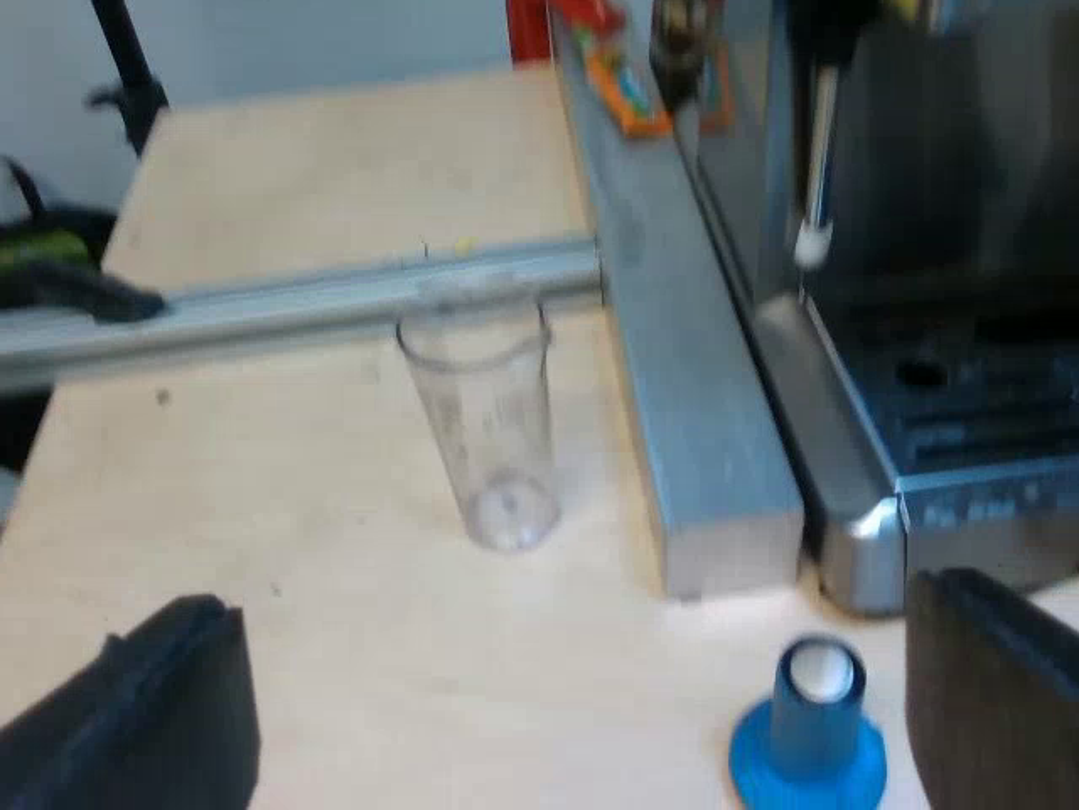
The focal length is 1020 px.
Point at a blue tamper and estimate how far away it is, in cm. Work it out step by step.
Position in the image: (810, 739)
Edges: (737, 722), (872, 722)
Apparent size = 872 - 737 = 135 px
Actual size ~ 4.3 cm
Depth = focal length * actual size / apparent size = 1020 * 4.3 / 135 = 32.5 cm
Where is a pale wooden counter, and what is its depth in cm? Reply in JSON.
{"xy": [338, 188], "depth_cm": 62.2}
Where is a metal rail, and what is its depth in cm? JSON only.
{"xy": [700, 405], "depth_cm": 39.7}
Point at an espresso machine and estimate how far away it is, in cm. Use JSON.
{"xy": [943, 338], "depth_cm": 40.2}
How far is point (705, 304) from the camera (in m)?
0.44
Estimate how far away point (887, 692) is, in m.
0.36
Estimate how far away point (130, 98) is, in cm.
90.3
